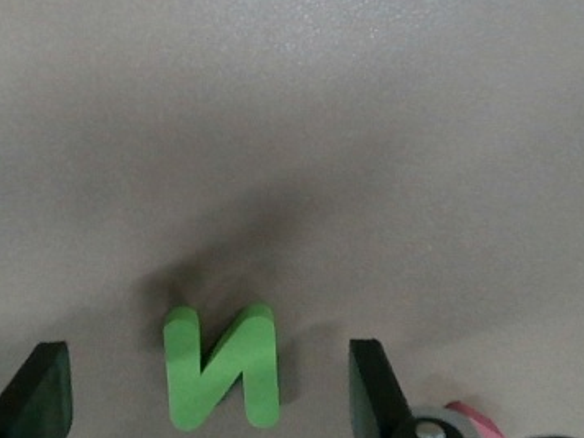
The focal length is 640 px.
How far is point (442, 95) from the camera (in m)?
0.17
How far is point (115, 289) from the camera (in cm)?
17.4
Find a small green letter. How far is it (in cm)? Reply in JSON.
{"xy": [245, 351], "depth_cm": 16.8}
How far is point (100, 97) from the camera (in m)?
0.17
